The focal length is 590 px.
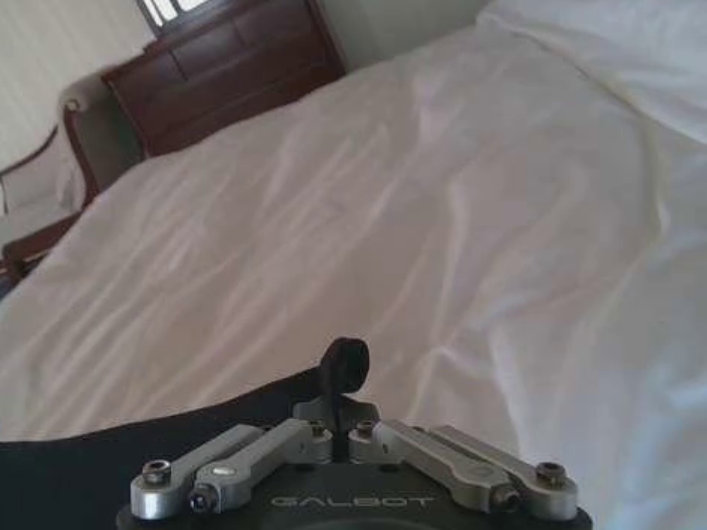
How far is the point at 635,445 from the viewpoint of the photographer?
339mm

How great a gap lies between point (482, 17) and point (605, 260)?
1.13 m

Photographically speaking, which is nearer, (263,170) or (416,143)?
(416,143)

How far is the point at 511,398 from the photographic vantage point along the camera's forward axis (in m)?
0.42

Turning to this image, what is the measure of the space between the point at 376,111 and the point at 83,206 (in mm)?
2373

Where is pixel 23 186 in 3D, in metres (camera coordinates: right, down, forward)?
(-2.127, -0.506, 3.618)

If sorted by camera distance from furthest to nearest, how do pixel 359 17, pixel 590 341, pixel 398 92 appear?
pixel 359 17 > pixel 398 92 > pixel 590 341

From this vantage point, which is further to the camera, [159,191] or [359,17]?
[359,17]

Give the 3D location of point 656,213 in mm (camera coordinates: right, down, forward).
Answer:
(259, -44, 525)

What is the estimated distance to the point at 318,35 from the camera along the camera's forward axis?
2897 mm

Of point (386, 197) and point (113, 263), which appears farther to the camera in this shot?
point (113, 263)

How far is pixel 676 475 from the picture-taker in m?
0.32

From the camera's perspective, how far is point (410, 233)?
66.5 centimetres

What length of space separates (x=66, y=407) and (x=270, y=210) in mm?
416

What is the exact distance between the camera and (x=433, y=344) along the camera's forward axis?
20.04 inches

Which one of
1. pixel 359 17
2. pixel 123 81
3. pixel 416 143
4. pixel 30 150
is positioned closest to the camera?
pixel 416 143

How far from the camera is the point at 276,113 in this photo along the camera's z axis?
5.069 ft

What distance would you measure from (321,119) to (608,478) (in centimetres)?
100.2

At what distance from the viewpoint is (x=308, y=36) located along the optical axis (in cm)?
289.5

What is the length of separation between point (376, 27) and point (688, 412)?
3324 mm

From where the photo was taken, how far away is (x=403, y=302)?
1.879 ft

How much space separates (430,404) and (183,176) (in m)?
1.02

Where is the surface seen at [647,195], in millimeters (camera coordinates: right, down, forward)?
(265, -62, 555)
